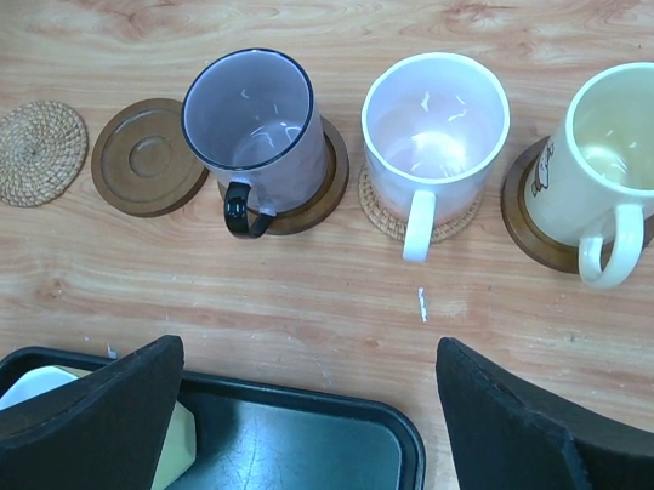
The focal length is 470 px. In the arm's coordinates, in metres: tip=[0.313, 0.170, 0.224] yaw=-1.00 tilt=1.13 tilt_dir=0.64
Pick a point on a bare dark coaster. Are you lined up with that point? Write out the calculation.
Bare dark coaster: pixel (151, 159)
Spot straight below the gripper: (360, 386)
Offset right in the picture ≈ -0.178 m
Offset up in the picture ≈ 0.194 m
Picture right, in the arm's axes = (cos(yaw), sin(yaw)) = (cos(-1.00), sin(-1.00)) = (0.540, -0.841)
Picture up, in the arm's axes = (-sin(yaw), cos(yaw)) = (0.841, 0.540)
Move = offset right × picture right + offset up × picture up = -0.178 × (0.540, -0.841) + 0.194 × (0.841, 0.540) = (0.067, 0.254) m
Target = tip + move = (0.313, 0.170) + (0.067, 0.254) = (0.380, 0.424) m
Length of the move = √(0.067² + 0.254²) = 0.263 m
Lined up (within 0.02 m)? 0.263 ≥ 0.02, so no
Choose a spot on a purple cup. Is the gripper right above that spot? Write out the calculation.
Purple cup: pixel (252, 127)
Spot straight below the gripper: (360, 386)
Offset right in the picture ≈ -0.079 m
Offset up in the picture ≈ 0.201 m
Picture right, in the arm's axes = (cos(yaw), sin(yaw)) = (cos(-1.00), sin(-1.00)) = (0.540, -0.841)
Picture up, in the arm's axes = (-sin(yaw), cos(yaw)) = (0.841, 0.540)
Move = offset right × picture right + offset up × picture up = -0.079 × (0.540, -0.841) + 0.201 × (0.841, 0.540) = (0.126, 0.175) m
Target = tip + move = (0.313, 0.170) + (0.126, 0.175) = (0.439, 0.345) m
Length of the move = √(0.126² + 0.175²) = 0.216 m
Lined up (within 0.02 m)? 0.216 ≥ 0.02, so no
